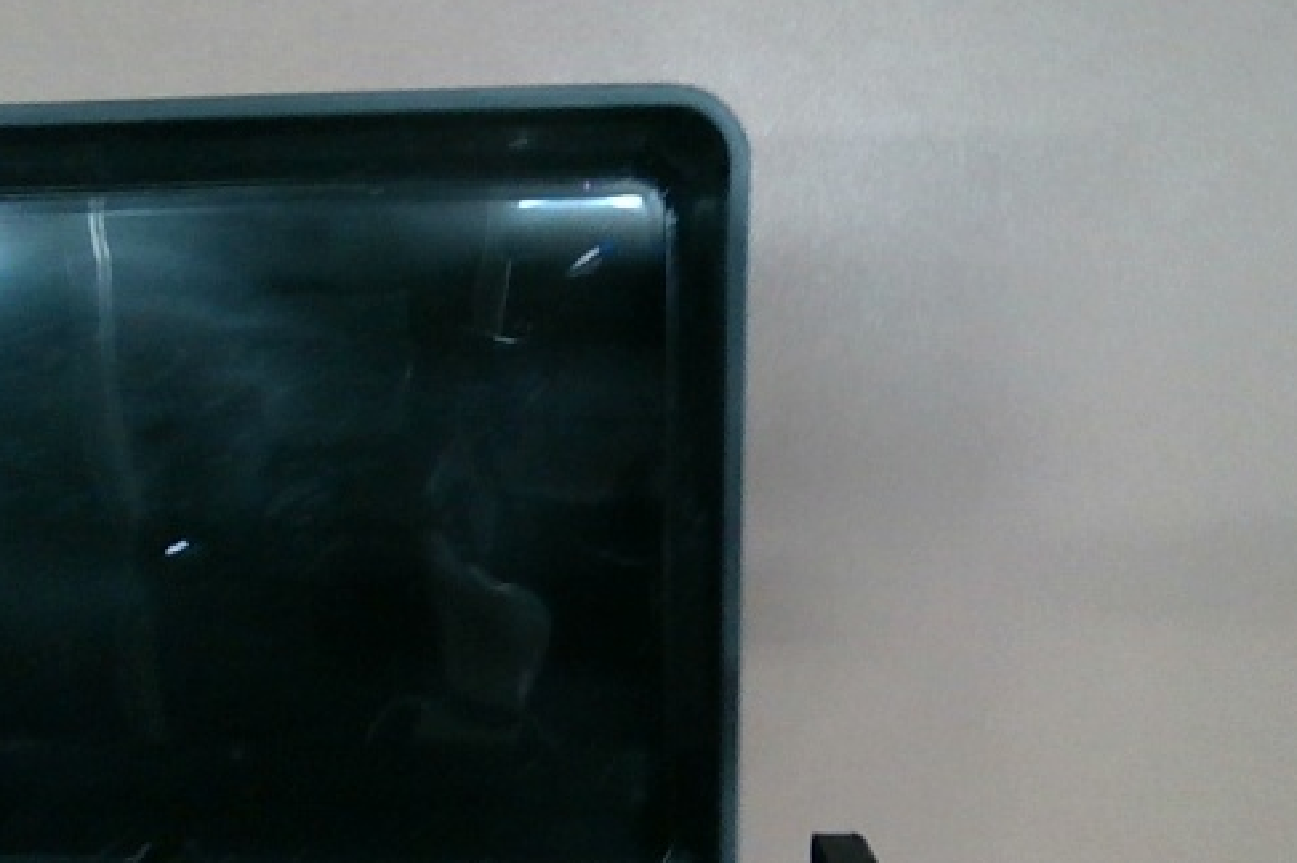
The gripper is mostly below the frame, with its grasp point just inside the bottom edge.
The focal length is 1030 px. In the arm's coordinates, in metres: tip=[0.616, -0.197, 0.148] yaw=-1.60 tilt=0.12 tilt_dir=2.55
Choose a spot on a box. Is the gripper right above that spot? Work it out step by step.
Box: at (230, 478)
Where the gripper would land: (569, 562)
Offset right in the picture ≈ -0.105 m
Offset up in the picture ≈ 0.027 m
Picture right, in the arm's axes = (cos(yaw), sin(yaw)) = (cos(-1.60), sin(-1.60)) = (-0.029, -1.000)
Picture up, in the arm's axes = (-sin(yaw), cos(yaw)) = (1.000, -0.029)
Move = offset right · picture right + offset up · picture up = -0.105 · (-0.029, -1.000) + 0.027 · (1.000, -0.029) = (0.030, 0.104) m
Target = tip + move = (0.616, -0.197) + (0.030, 0.104) = (0.646, -0.093) m
Length of the move = √(0.030² + 0.104²) = 0.108 m
Lined up (within 0.02 m)? 0.108 ≥ 0.02, so no
